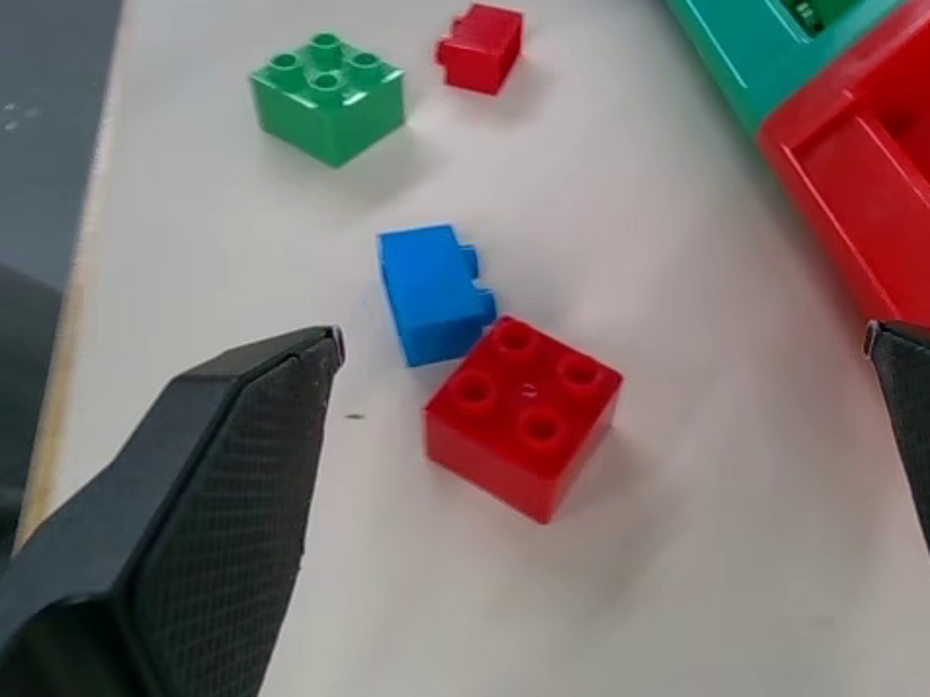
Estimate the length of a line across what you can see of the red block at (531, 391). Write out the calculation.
Actual size ~ 3.6 cm
Endpoints: (476, 484), (561, 341)
Size in pixels = sqrt((561 - 476)**2 + (484 - 341)**2) = 166 px
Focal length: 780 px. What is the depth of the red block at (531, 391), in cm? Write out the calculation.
Distance = focal length * actual size / size in pixels = 780 * 3.6 / 166 = 16.9 cm
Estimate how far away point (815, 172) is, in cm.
20.3
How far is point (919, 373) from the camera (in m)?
0.091
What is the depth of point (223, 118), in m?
0.243
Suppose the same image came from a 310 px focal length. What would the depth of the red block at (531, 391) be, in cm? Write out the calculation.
Distance = focal length * actual size / size in pixels = 310 * 3.6 / 166 = 6.7 cm
